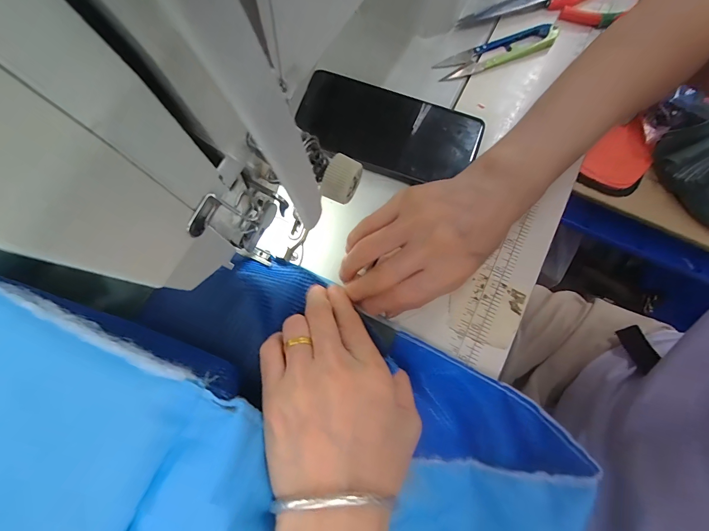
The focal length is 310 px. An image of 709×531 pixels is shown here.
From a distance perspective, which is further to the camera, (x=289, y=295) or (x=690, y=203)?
(x=690, y=203)

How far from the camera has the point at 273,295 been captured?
243 mm

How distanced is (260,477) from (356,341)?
3.52 inches

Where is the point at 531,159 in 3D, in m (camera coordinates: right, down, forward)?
(0.125, -0.075, 0.221)

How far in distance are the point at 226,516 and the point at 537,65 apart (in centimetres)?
42.8

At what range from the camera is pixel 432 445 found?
219 mm

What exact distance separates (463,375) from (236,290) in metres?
0.177

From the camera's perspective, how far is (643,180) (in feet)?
1.711

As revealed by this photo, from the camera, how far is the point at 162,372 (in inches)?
6.17

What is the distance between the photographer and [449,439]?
0.220 m

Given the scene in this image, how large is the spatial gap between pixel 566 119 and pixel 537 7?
0.187 metres

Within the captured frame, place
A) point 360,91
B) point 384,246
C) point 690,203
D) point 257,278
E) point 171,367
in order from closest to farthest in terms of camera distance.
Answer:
point 171,367 < point 384,246 < point 257,278 < point 360,91 < point 690,203

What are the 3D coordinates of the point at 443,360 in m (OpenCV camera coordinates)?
(0.065, 0.069, 0.228)

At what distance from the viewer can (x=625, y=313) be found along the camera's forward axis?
1.431 feet

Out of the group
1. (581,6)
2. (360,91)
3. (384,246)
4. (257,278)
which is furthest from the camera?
(581,6)

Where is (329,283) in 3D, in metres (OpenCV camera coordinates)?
(-0.020, 0.014, 0.254)

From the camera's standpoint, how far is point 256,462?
17.1 centimetres

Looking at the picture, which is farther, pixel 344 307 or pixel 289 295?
pixel 289 295

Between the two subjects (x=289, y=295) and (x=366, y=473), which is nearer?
(x=366, y=473)

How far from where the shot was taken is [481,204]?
0.208 meters

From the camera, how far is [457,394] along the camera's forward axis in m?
0.223

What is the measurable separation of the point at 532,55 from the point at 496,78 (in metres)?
0.052

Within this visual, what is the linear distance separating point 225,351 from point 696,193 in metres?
0.707
